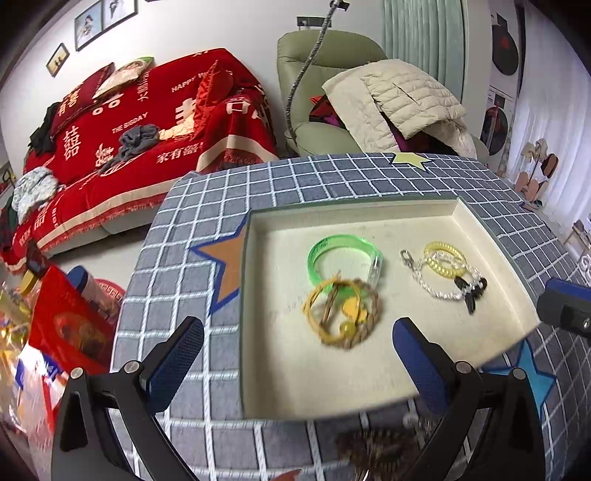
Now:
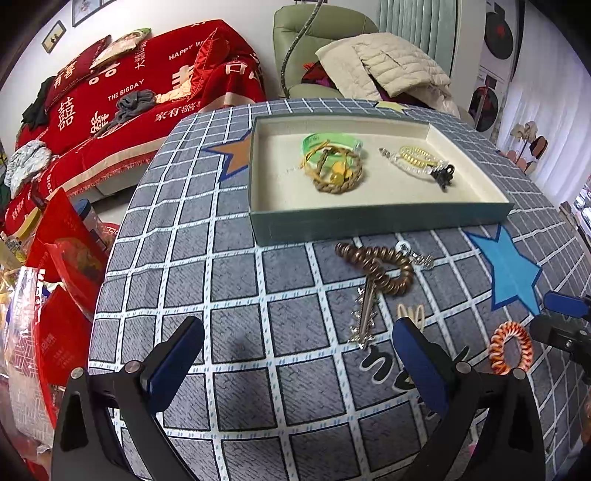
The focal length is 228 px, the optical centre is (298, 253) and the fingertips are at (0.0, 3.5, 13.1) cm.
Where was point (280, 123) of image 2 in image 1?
[281, 216]
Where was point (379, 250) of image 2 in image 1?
[384, 431]
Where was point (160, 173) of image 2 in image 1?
[146, 282]
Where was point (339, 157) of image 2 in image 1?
[351, 293]
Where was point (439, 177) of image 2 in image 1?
[468, 298]
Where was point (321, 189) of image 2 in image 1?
[328, 344]
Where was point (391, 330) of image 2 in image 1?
out of view
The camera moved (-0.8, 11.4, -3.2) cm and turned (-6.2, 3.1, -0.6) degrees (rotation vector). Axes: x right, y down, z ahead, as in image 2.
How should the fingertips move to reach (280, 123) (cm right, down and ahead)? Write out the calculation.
Match in image 1: (281, 216)
Lens distortion: too large to triangulate
Estimated depth ~ 28.5 cm
Right of the camera ~ -2.5 cm
Down from the camera ~ -18.4 cm
From the fingertips = (right, down, depth) - fingertips = (-2.5, -18.4, 28.5) - (0.0, 3.5, 13.1) = (-2.5, -21.9, 15.4) cm
Is that point where the fingertips would close? no
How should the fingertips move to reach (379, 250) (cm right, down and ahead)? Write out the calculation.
Match in image 1: (384, 431)
Lens distortion: too large to triangulate
Estimated depth ~ 16.2 cm
Right of the camera ~ 6.0 cm
Down from the camera ~ -0.2 cm
From the fingertips = (right, down, depth) - fingertips = (6.0, -0.2, 16.2) - (0.0, 3.5, 13.1) = (6.0, -3.7, 3.1) cm
Is that point where the fingertips would close? no
